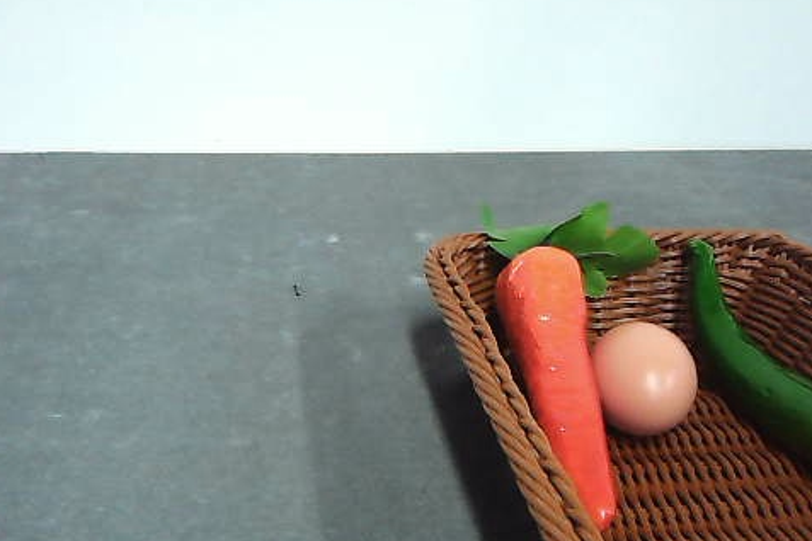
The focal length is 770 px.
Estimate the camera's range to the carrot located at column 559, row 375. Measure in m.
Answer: About 0.311 m
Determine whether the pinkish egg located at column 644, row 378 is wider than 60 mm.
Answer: No
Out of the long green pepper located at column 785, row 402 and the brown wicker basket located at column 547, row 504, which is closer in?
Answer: The brown wicker basket
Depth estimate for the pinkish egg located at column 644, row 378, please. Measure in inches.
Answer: About 12.4 in
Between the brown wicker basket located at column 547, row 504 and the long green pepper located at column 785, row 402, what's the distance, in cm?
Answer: About 16.2 cm
